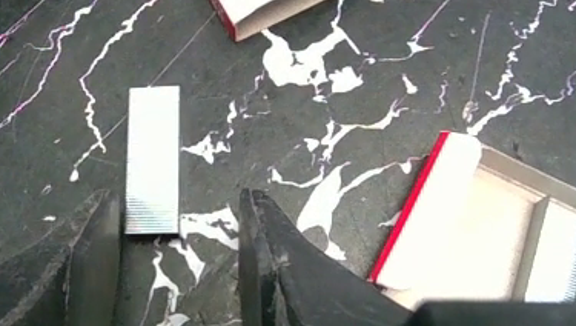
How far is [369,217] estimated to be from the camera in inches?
6.13

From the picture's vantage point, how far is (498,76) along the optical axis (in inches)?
6.57

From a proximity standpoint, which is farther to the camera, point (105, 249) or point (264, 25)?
point (264, 25)

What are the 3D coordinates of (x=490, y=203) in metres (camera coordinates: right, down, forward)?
(0.043, 0.009, 0.150)

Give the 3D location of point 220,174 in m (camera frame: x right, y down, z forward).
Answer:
(-0.016, 0.003, 0.158)

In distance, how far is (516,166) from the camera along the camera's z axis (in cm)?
15.1

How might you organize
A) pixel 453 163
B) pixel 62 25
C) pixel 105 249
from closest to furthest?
pixel 105 249, pixel 453 163, pixel 62 25

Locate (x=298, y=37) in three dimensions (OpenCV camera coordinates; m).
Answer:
(0.002, -0.032, 0.169)

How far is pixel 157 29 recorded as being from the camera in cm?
16.9

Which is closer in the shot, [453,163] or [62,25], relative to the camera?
[453,163]

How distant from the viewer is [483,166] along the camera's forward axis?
153mm

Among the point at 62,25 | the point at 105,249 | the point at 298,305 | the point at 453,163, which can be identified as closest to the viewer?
the point at 298,305

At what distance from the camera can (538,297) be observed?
0.479ft

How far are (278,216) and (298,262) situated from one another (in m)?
0.027

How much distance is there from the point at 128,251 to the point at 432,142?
0.075 m

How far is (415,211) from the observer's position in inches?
5.74

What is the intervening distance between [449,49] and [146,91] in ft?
0.248

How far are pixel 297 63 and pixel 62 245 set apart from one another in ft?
0.272

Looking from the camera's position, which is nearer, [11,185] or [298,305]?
[298,305]

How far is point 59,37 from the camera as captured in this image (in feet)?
0.552

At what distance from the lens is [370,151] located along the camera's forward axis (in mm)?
160

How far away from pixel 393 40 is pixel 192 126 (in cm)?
5.5

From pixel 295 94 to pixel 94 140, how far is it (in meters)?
0.051
